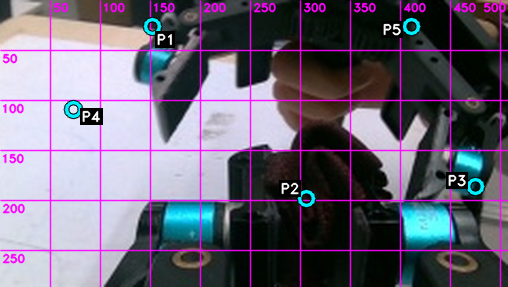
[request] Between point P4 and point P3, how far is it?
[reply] approximately 39.1 cm
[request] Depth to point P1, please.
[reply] approximately 227.6 cm
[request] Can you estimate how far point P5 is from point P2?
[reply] approximately 12.0 cm
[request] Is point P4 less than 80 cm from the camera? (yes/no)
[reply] yes
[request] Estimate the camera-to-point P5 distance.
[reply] approximately 18.8 cm
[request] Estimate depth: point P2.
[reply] approximately 9.8 cm
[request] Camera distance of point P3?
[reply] approximately 15.7 cm
